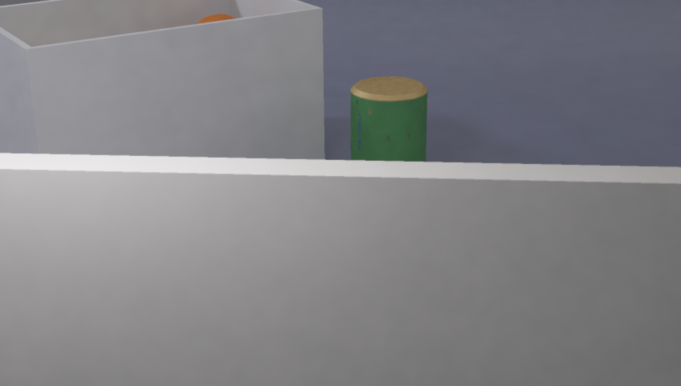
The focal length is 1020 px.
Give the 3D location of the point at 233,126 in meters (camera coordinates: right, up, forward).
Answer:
(-0.106, 0.066, 1.015)

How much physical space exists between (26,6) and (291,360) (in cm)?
71.3

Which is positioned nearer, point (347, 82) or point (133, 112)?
point (133, 112)

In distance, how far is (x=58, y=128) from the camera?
0.917 metres

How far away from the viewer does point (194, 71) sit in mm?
973

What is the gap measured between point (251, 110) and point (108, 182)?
22.77 inches

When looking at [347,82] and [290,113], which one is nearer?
[290,113]

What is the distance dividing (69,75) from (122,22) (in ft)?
0.757

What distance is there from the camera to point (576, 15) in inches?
70.17

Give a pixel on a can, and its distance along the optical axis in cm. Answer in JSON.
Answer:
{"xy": [389, 120], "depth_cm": 95.8}

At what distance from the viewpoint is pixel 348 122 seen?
1234 millimetres

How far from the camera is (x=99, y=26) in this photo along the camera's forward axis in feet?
3.640

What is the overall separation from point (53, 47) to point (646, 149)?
0.642 m

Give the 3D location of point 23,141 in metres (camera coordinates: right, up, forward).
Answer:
(-0.294, 0.047, 0.951)

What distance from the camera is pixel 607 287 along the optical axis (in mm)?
447

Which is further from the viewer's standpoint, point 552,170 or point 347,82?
point 347,82

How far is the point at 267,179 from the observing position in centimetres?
44.1

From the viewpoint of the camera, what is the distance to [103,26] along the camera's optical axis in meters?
1.112
